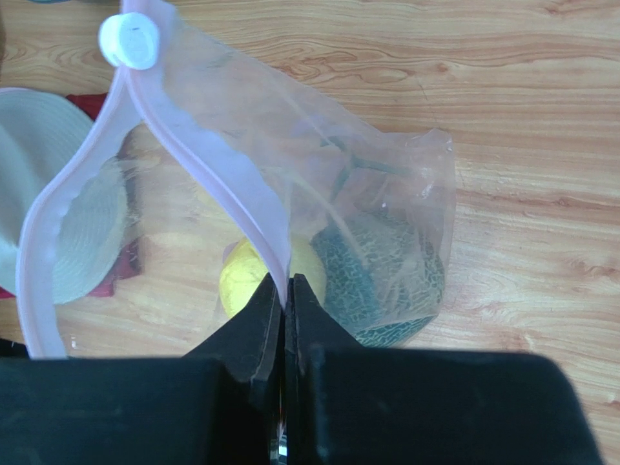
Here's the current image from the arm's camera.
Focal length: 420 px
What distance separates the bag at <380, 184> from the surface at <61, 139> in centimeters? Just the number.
34.7
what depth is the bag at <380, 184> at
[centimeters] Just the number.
39.2
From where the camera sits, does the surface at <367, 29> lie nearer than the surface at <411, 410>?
No.
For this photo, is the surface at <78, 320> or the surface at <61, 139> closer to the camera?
surface at <61, 139>
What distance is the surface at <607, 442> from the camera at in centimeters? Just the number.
39.0
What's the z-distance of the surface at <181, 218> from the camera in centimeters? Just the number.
46.2
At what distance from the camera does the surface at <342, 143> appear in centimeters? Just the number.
38.6
